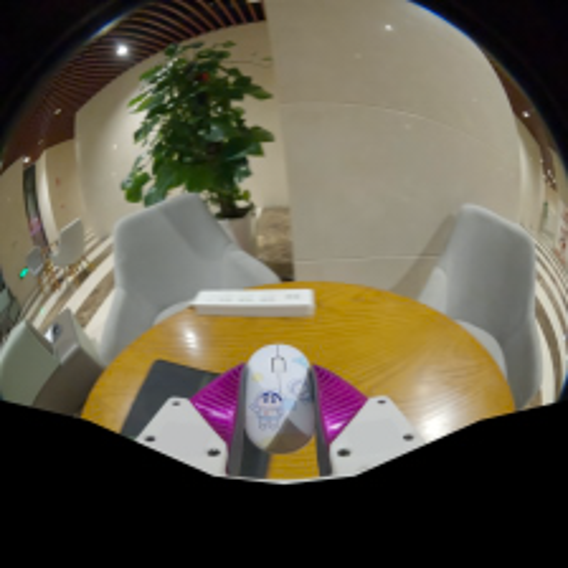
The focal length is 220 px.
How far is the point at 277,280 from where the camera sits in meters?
0.76

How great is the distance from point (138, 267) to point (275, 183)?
284.9 cm

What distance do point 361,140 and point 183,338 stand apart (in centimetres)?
77.7

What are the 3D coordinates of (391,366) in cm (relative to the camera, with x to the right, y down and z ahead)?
(16.8, 13.0, 30.2)

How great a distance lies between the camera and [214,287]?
1.00 metres

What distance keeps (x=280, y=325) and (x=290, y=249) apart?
1.99 metres

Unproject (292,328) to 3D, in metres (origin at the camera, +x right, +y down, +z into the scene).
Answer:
(0.015, 0.081, 0.392)

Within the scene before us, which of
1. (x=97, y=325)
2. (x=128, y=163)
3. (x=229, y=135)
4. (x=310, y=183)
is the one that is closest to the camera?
(x=310, y=183)

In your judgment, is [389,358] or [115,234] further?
[115,234]

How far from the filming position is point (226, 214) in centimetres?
165.4

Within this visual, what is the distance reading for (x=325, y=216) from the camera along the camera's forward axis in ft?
2.58

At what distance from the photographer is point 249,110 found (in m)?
2.37

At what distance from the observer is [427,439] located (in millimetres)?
188

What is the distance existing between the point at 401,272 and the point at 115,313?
1.24 m

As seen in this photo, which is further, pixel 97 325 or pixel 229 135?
pixel 97 325

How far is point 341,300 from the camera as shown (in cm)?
43.8

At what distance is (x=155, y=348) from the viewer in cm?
36.9

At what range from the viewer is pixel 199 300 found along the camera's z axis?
43.4 centimetres

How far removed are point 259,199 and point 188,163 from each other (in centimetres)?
239.0

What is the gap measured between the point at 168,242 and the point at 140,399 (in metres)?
0.79

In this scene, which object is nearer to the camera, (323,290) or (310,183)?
(323,290)

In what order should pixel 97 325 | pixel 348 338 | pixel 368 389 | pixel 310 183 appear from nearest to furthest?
pixel 368 389, pixel 348 338, pixel 310 183, pixel 97 325

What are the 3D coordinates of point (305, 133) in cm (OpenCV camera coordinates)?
(6.9, -49.0, 60.2)
